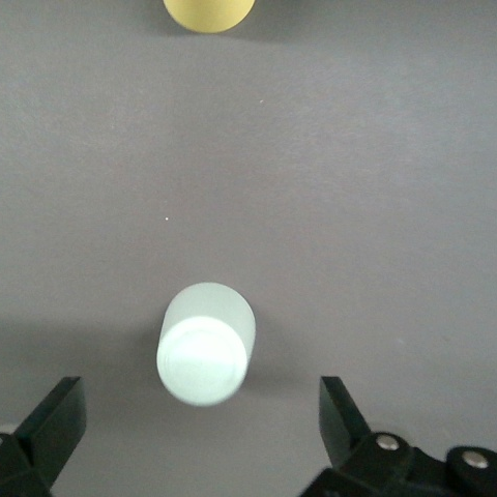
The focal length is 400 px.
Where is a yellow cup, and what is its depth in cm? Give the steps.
Position in the image: (202, 16)
Edge pixels: (172, 16), (244, 16)
Size in pixels = 244 − 172 = 72 px
True size ≈ 5.8 cm
Distance from the camera = focal length × true size / size in pixels = 400 × 5.8 / 72 = 32.2 cm
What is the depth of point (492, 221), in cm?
32.6
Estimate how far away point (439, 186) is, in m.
0.326
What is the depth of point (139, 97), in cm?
32.7
